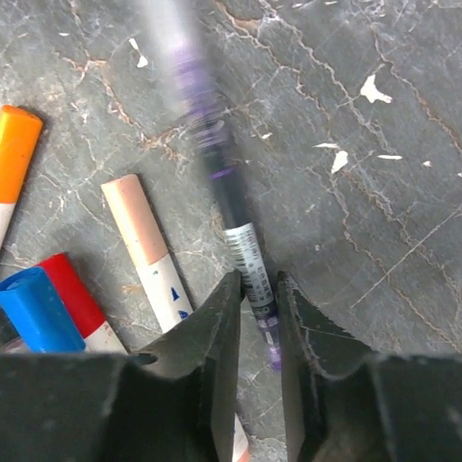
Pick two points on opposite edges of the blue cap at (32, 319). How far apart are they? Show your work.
Physical size ≈ 1.5 cm
Edge pixels: (16, 329), (62, 304)
Size in pixels = √((62 − 16)² + (329 − 304)²) = 52 px
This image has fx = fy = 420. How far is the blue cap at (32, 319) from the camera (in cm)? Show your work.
Distance = focal length × physical size / size in pixels = 420 × 1.5 / 52 = 12.1 cm
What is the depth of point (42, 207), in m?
0.145
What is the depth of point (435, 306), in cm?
15.7
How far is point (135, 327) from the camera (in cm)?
15.8
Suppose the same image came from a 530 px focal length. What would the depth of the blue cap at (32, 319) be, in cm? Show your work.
Distance = focal length × physical size / size in pixels = 530 × 1.5 / 52 = 15.3 cm
